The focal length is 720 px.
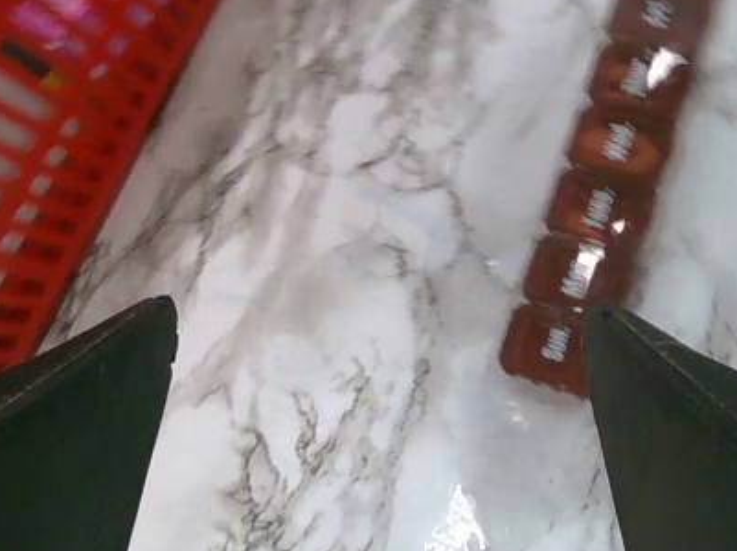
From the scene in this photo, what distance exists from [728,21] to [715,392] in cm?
26.0

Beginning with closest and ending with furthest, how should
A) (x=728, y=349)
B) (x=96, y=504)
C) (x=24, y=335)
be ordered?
1. (x=96, y=504)
2. (x=728, y=349)
3. (x=24, y=335)

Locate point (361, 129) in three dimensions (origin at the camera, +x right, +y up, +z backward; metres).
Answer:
(-0.003, 0.070, -0.343)

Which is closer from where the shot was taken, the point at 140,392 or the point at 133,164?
the point at 140,392

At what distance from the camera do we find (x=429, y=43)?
340 mm

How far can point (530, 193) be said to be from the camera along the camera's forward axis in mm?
308

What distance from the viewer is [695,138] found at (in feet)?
0.946

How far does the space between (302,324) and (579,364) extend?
5.04 inches

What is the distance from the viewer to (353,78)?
350mm

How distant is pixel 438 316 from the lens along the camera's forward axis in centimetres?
31.1

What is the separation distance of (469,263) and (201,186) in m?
0.146

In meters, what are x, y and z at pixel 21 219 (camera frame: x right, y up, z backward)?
(-0.155, 0.025, -0.328)

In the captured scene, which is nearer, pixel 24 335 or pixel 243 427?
pixel 243 427

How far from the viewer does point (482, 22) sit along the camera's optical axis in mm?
333

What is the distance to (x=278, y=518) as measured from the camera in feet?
1.039

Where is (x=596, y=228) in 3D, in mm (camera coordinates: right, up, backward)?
(88, 18, -273)

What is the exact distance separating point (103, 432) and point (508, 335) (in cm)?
18.4

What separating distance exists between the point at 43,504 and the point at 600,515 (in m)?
0.225

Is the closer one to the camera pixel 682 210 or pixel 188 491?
pixel 682 210

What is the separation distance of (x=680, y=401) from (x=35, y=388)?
0.087m

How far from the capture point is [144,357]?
136 millimetres

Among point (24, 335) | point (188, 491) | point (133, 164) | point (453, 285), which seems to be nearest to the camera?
point (453, 285)

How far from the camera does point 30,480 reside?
0.322ft
